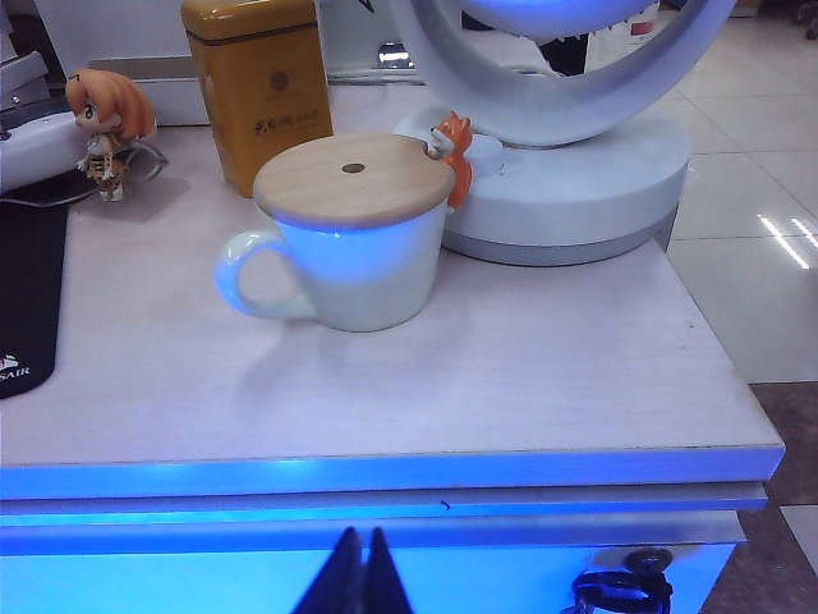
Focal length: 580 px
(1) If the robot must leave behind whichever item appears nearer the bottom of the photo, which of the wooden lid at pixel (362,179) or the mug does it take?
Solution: the wooden lid
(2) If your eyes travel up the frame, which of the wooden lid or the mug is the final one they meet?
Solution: the wooden lid
